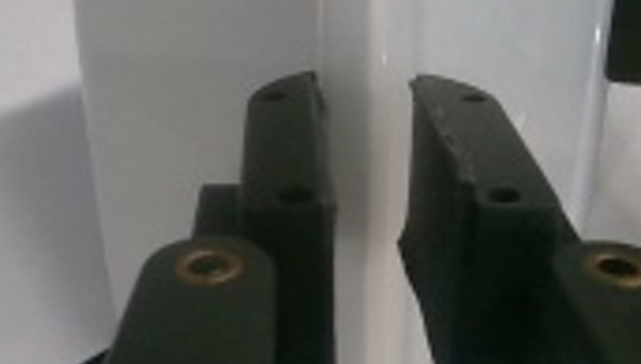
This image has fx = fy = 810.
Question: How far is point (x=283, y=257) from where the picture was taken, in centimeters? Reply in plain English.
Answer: Point (x=283, y=257) sits 8.2 centimeters from the camera.

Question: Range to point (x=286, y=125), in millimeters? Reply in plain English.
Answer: From the viewpoint of this photo, point (x=286, y=125) is 100 millimeters away.

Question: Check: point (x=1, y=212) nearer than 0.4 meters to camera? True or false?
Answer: true

